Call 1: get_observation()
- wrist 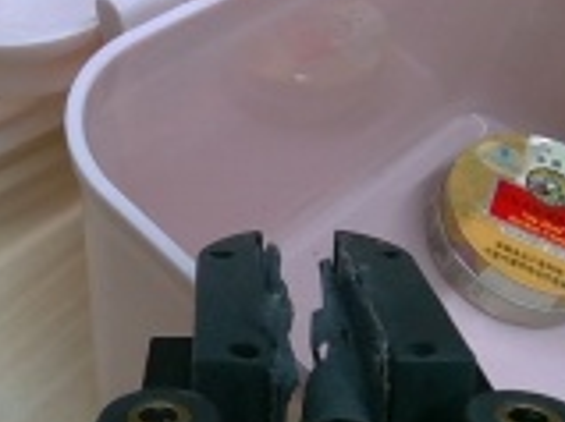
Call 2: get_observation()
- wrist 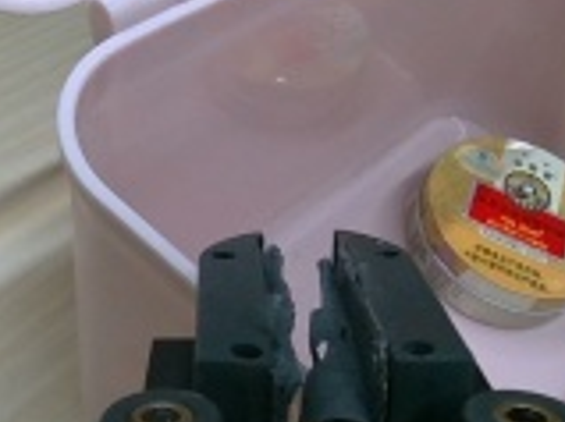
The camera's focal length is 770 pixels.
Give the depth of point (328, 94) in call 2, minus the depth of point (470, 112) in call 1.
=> -4 in
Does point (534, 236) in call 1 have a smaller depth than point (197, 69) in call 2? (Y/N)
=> N
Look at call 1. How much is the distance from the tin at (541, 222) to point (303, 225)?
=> 3 in
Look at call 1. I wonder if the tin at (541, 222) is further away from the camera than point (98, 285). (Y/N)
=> Y
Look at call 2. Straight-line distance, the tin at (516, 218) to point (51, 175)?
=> 7 in
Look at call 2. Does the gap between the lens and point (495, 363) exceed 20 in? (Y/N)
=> N
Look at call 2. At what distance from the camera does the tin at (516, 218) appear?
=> 11 in
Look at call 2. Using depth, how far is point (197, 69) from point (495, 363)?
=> 6 in
